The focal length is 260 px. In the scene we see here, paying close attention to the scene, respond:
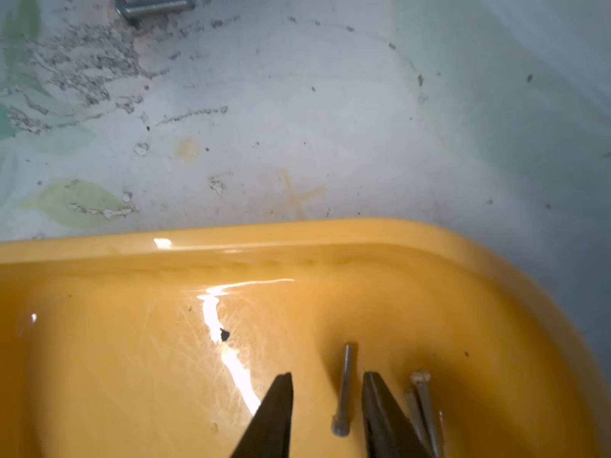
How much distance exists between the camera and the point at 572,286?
0.11 meters

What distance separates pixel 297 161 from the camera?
0.13 meters

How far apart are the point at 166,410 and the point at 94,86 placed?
0.559 ft

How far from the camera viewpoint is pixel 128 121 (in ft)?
0.50

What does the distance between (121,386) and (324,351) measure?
108 mm

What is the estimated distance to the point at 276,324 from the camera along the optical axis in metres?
0.12

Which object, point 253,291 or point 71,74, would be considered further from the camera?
point 71,74

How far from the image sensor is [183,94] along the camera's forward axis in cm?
14.7

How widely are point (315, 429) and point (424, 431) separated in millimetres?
49

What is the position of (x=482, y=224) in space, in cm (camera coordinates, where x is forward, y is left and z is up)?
(11.5, -8.2, 0.2)

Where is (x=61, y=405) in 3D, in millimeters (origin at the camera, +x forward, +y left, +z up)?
(141, 129, -87)

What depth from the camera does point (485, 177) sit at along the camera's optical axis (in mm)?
116

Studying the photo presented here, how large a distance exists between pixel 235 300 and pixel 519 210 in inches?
5.50

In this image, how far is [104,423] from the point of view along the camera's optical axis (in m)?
0.14

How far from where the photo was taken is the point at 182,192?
0.14 m

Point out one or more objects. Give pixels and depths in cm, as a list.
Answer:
- box floor (128,356): 13.7 cm
